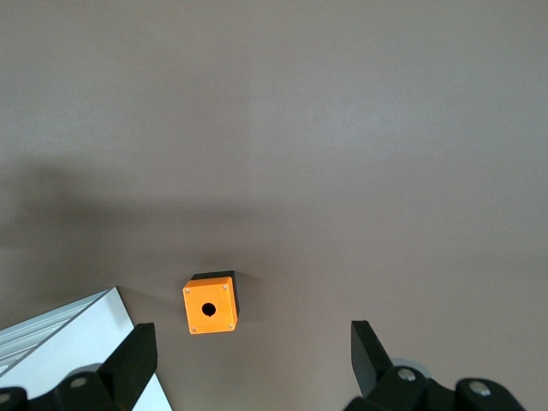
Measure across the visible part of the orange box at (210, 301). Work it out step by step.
Real size ≈ 9.3 cm
Edge pixels: (207, 273), (214, 331)
Size in pixels = sqrt((214 - 207)^2 + (331 - 273)^2) = 58 px
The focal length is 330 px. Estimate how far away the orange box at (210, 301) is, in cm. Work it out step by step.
Distance = focal length * real size / size in pixels = 330 * 9.3 / 58 = 52.9 cm
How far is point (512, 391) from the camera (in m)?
0.578
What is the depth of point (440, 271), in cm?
55.1
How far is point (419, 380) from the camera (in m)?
0.101
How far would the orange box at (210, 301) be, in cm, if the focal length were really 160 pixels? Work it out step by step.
Distance = focal length * real size / size in pixels = 160 * 9.3 / 58 = 25.7 cm
